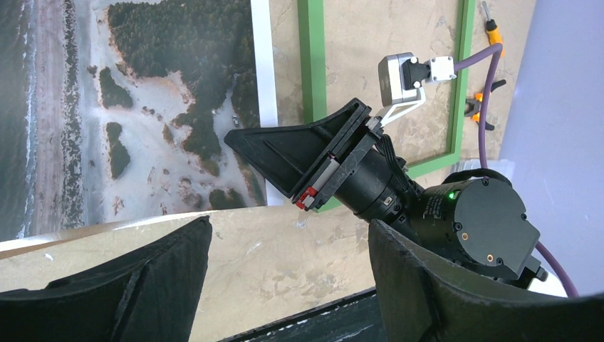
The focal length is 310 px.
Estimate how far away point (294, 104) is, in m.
0.356
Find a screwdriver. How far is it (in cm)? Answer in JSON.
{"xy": [491, 28], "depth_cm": 54.4}
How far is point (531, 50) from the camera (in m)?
0.713
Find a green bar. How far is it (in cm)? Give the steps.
Pixel: (311, 26)
Edges: (301, 61), (325, 60)
Apparent size = √((325 − 301)² + (61 − 60)²) = 24 px
Real size ≈ 2.7 cm
Distance from the camera = focal length × real size ÷ apparent size = 310 × 2.7 ÷ 24 = 34.9 cm
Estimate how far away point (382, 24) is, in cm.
40.7
